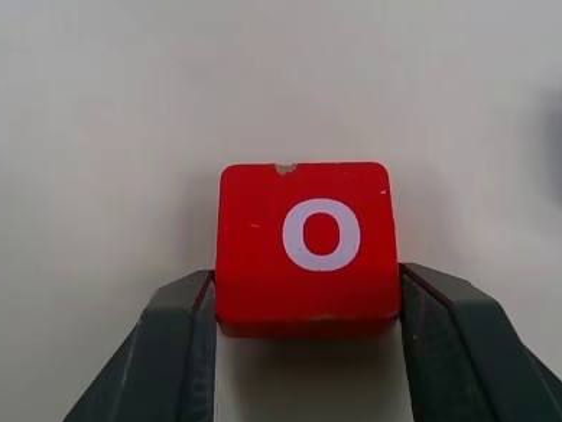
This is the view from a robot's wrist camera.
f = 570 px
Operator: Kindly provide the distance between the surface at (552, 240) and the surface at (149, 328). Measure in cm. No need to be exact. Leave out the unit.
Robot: 9
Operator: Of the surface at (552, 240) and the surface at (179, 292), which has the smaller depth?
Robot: surface at (179, 292)
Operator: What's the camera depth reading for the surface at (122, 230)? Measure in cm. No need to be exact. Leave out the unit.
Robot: 13
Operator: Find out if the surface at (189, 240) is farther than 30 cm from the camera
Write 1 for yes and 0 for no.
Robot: 0
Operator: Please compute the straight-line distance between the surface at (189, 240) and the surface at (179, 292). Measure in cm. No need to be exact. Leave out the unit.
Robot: 4
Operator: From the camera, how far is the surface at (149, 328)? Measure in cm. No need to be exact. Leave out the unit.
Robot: 7
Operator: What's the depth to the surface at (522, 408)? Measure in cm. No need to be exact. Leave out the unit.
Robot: 6
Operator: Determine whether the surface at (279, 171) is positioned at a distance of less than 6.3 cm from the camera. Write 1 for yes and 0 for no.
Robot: 0
